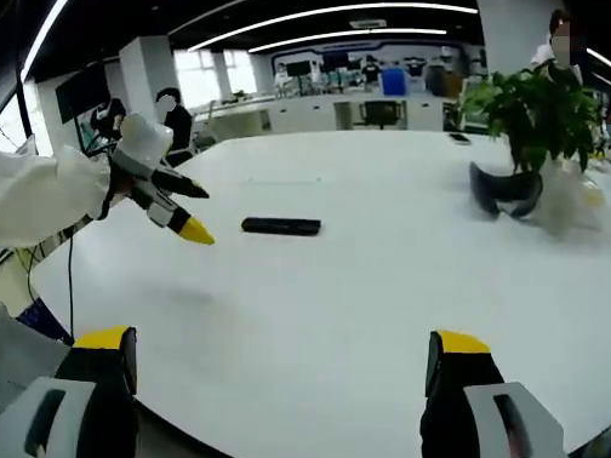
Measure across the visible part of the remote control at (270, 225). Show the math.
Actual size ≈ 15.0 cm
Endpoints: (241, 225), (320, 227)
Size in the image = √((320 − 241)² + (227 − 225)²) = 79 px
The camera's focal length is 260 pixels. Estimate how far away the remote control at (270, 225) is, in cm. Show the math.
Distance = focal length × actual size ÷ size in the image = 260 × 15.0 ÷ 79 = 49.4 cm
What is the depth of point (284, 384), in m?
0.215
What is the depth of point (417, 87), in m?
2.510
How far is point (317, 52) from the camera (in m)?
4.731
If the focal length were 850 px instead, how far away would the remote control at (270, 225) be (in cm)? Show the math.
Distance = focal length × actual size ÷ size in the image = 850 × 15.0 ÷ 79 = 161.4 cm
